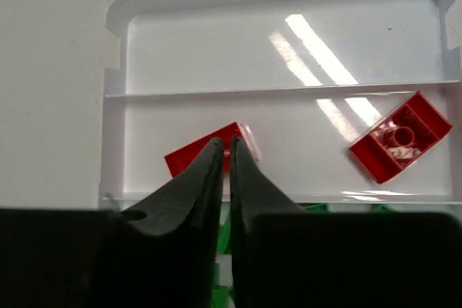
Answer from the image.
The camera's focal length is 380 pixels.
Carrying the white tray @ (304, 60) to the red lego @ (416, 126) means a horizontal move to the right in the frame.
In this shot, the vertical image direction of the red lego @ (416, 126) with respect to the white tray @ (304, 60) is down.
